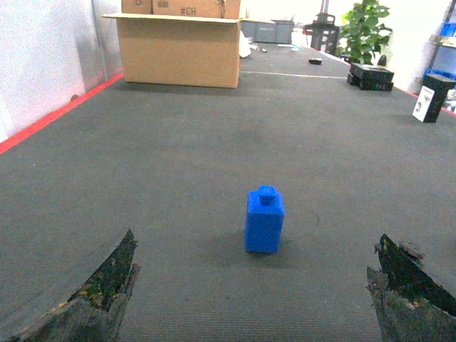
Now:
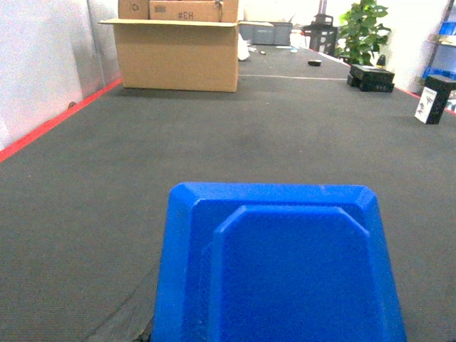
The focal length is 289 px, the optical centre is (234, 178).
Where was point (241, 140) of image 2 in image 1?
[242, 135]
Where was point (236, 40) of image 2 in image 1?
[238, 36]
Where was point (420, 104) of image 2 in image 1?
[418, 103]
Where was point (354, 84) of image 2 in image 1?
[354, 83]
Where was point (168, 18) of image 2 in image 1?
[171, 13]
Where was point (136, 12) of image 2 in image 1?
[139, 7]
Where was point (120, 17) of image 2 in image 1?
[123, 11]
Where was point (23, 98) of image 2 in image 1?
[26, 89]
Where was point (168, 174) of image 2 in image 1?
[169, 166]
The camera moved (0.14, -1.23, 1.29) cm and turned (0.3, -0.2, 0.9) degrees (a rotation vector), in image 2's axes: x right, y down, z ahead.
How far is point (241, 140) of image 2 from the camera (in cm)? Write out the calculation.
Match in image 1: (242, 135)
Lens distortion: small
With the camera's turn undone = (242, 135) rotated by (-0.3, 0.2, -0.9) degrees = (242, 136)
Parallax in y = 136 − 140 = -4 px, too small to triangulate
Depth by eye ≈ 74.6 cm
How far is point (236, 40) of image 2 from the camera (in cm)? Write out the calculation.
Match in image 1: (238, 36)
Lens distortion: small
With the camera's turn undone = (238, 36) rotated by (-0.3, 0.2, -0.9) degrees = (237, 38)
Parallax in y = 38 − 40 = -2 px, too small to triangulate
Depth by eye ≈ 106.5 cm
